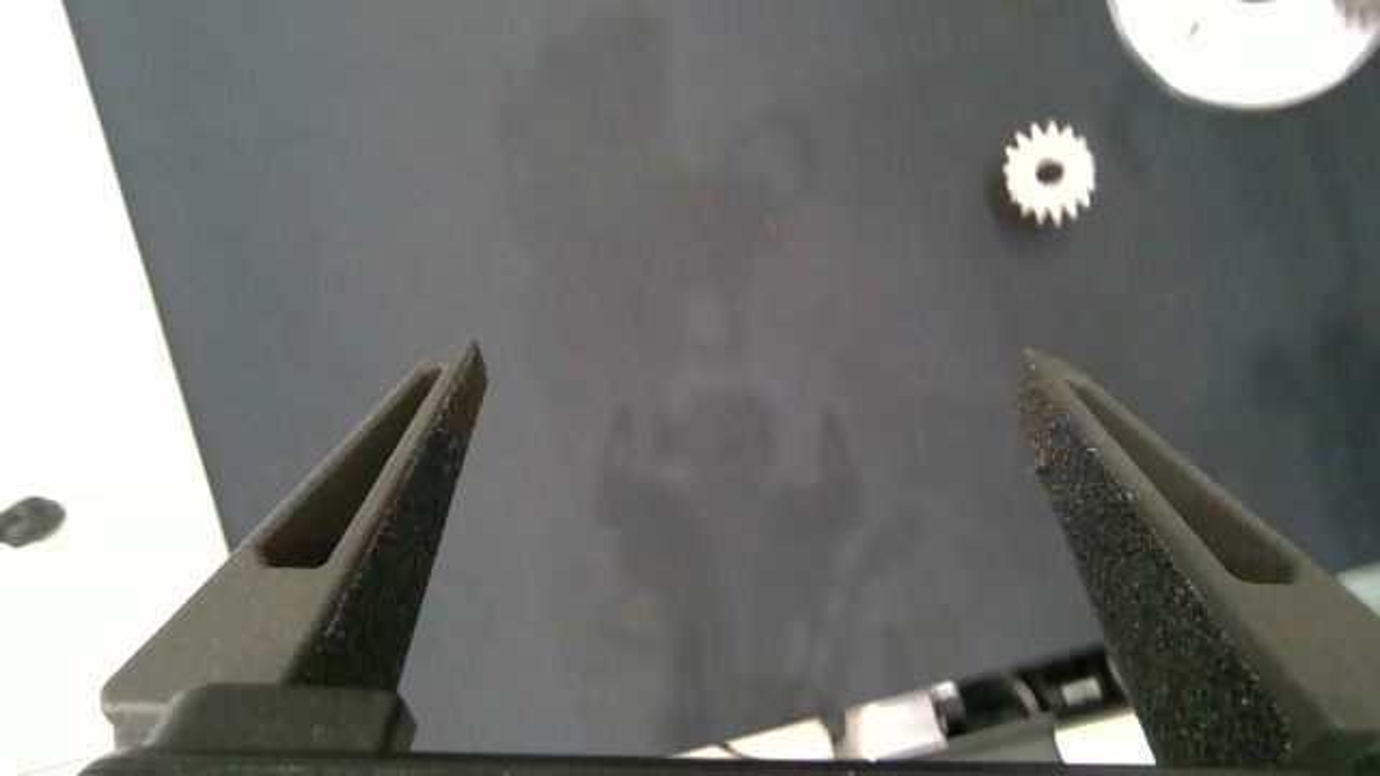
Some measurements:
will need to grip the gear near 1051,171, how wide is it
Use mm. 42 millimetres
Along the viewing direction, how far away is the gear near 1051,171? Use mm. 333 millimetres
